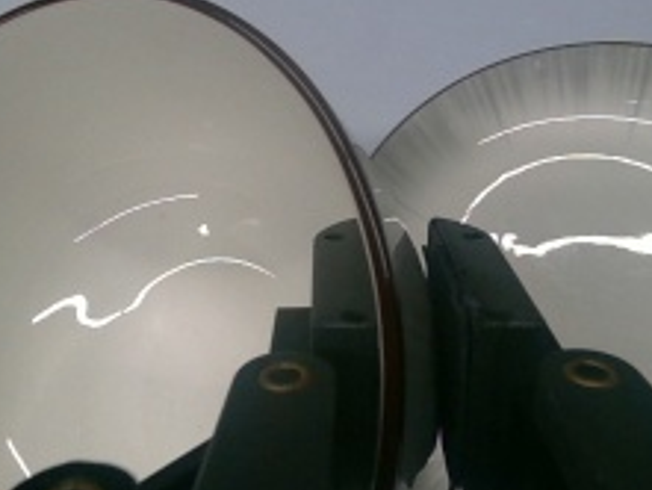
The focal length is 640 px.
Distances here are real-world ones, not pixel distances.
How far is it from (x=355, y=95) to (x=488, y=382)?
0.779 ft

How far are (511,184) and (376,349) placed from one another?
0.189 meters

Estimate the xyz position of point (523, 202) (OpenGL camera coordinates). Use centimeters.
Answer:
(7.6, 1.6, -24.3)

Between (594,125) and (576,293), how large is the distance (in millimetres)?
62

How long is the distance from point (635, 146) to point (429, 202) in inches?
3.05

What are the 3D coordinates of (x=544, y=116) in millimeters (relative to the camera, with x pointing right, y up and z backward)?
(83, 49, -240)

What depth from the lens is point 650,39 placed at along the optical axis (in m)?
0.256

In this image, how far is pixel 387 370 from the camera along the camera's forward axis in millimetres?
72

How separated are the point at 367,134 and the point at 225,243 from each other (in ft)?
0.547

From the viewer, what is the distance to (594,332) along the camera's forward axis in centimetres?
22.5

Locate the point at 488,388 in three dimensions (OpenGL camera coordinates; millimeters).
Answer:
(18, -16, -73)

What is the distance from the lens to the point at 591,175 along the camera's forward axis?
235 mm

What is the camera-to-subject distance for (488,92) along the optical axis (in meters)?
0.244

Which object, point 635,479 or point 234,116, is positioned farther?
point 234,116

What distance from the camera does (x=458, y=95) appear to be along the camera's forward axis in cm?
24.5

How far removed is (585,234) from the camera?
233mm

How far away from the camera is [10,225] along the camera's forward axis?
0.147 metres

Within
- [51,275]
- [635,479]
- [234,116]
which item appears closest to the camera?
[635,479]

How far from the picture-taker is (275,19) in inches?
12.83

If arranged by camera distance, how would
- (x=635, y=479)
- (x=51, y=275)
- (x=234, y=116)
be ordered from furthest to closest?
(x=51, y=275) → (x=234, y=116) → (x=635, y=479)

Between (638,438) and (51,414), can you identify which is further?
(51,414)

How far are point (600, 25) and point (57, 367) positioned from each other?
0.799 ft
